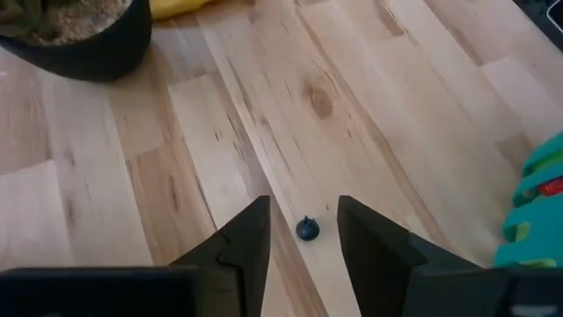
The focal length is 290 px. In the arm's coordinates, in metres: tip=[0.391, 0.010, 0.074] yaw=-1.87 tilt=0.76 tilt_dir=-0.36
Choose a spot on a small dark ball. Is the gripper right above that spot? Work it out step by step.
Small dark ball: pixel (308, 229)
Where the gripper would land: (292, 242)
Gap right in the image ≈ 0.011 m
Gap up in the image ≈ 0.006 m
Image right, in the arm's axes = (cos(yaw), sin(yaw)) = (cos(-1.87), sin(-1.87)) = (-0.295, -0.956)
Image up, in the arm's axes = (-sin(yaw), cos(yaw)) = (0.956, -0.295)
Move = gap right × image right + gap up × image up = 0.011 × (-0.295, -0.956) + 0.006 × (0.956, -0.295) = (0.002, -0.012) m
Target = tip + move = (0.391, 0.010) + (0.002, -0.012) = (0.393, -0.002) m
Distance to move = √(0.002² + (-0.012)²) = 0.012 m
Lined up (within 0.02 m)? 0.012 < 0.02, so yes
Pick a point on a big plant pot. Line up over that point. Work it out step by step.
Big plant pot: pixel (98, 58)
Where the gripper would land: (292, 242)
Gap right in the image ≈ -0.131 m
Gap up in the image ≈ 0.112 m
Image right, in the arm's axes = (cos(yaw), sin(yaw)) = (cos(-1.87), sin(-1.87)) = (-0.295, -0.956)
Image up, in the arm's axes = (-sin(yaw), cos(yaw)) = (0.956, -0.295)
Move = gap right × image right + gap up × image up = -0.131 × (-0.295, -0.956) + 0.112 × (0.956, -0.295) = (0.146, 0.092) m
Target = tip + move = (0.391, 0.010) + (0.146, 0.092) = (0.537, 0.102) m
Distance to move = √(0.146² + 0.092²) = 0.173 m
Already lined up (within 0.02 m)? 0.173 ≥ 0.02, so no
